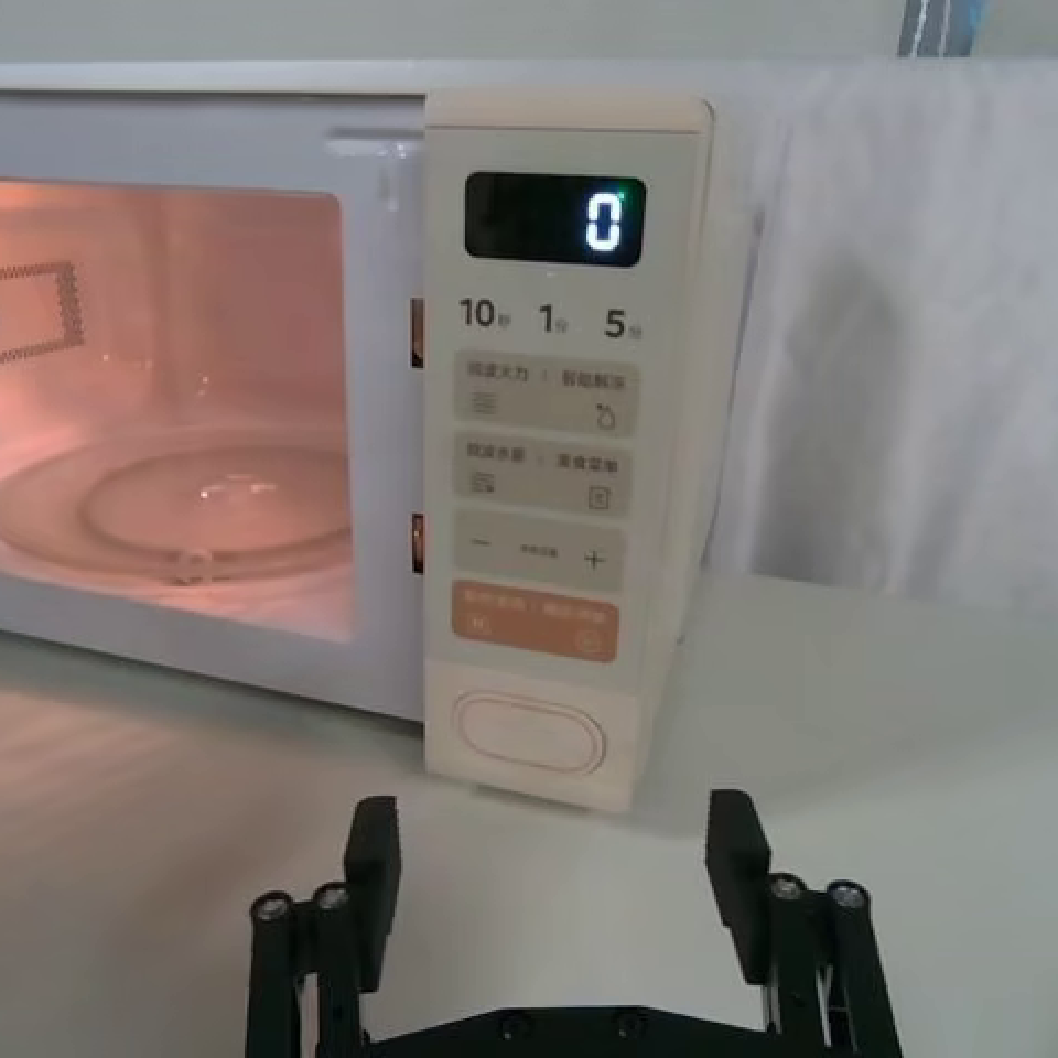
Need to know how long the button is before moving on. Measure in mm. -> 56 mm
